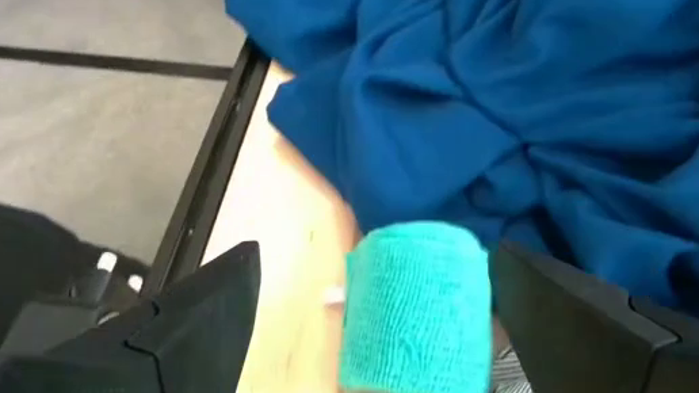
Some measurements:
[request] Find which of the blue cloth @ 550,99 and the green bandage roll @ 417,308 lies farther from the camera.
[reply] the blue cloth
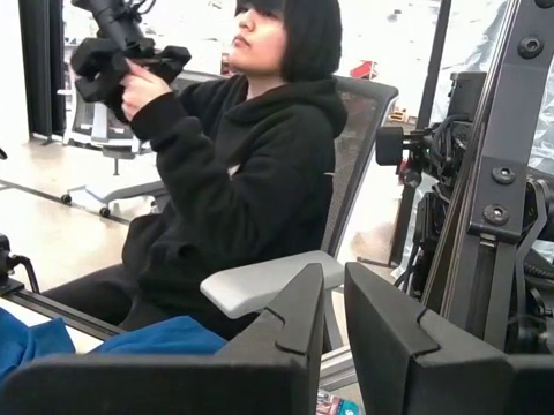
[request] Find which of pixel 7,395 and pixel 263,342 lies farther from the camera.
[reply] pixel 263,342
